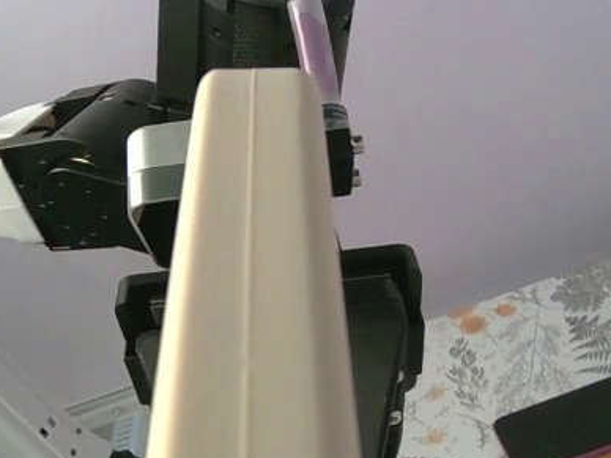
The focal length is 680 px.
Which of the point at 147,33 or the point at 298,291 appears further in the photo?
the point at 147,33

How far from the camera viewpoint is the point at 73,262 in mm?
783

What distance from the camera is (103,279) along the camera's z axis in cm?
79.7

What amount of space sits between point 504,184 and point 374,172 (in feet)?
0.50

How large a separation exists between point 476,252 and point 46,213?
23.83 inches

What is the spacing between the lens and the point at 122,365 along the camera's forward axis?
0.86m

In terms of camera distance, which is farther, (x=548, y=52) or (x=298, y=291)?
(x=548, y=52)

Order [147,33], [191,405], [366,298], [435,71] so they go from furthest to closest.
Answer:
[435,71]
[147,33]
[366,298]
[191,405]

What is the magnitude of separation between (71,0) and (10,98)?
0.399 feet

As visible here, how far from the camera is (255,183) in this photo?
111mm

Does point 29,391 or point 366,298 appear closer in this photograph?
point 366,298

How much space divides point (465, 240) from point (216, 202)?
734mm

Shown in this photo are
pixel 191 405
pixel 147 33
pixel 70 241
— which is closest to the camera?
pixel 191 405

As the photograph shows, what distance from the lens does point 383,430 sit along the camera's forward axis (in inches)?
7.30

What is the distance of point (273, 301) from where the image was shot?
0.09 meters

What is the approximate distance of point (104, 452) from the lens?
0.52 metres

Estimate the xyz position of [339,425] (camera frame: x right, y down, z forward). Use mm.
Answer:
(4, 24, 81)

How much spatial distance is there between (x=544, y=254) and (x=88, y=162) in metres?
0.67

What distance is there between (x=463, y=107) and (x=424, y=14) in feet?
0.36

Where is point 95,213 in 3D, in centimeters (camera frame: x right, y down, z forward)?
(-9.6, -0.7, 30.3)

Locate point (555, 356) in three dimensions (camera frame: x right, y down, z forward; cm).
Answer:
(24.4, 12.6, 67.5)

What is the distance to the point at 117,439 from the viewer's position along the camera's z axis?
792 mm

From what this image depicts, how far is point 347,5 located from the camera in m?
0.25
